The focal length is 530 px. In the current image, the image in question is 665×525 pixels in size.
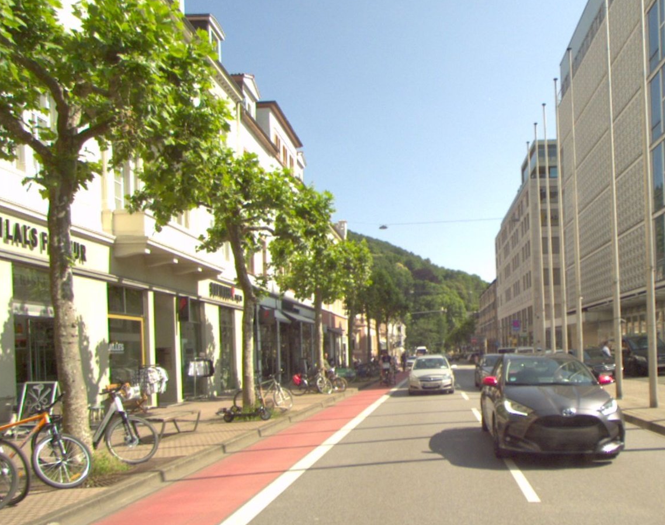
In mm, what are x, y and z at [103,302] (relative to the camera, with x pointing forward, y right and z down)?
(16269, -6062, 1252)

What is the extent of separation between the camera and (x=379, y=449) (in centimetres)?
896

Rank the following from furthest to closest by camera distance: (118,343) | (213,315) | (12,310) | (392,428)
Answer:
(213,315) > (118,343) > (12,310) > (392,428)

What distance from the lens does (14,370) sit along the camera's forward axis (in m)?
13.0

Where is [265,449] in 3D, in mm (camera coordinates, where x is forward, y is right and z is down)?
(9986, -1180, 3524)

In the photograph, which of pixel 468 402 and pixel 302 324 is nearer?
pixel 468 402

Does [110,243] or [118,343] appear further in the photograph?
[118,343]

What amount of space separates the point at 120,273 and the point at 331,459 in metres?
11.1

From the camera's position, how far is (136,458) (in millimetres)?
9361

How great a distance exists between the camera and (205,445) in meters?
10.1

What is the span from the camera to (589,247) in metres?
43.0

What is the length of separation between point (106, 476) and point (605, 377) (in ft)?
58.7

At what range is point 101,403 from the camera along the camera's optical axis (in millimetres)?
8522

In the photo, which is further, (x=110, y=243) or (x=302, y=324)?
(x=302, y=324)

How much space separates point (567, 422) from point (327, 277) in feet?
47.3

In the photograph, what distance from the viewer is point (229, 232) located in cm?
1405

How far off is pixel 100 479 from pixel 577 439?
6.38 m

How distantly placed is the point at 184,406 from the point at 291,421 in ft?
24.2

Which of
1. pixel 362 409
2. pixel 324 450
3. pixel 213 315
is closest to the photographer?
pixel 324 450

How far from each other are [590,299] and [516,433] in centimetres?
4055

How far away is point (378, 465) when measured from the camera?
7.56m

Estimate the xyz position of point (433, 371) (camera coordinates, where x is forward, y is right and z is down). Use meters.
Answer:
(19.16, 3.89, 4.03)

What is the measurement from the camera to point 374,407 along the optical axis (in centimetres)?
1635
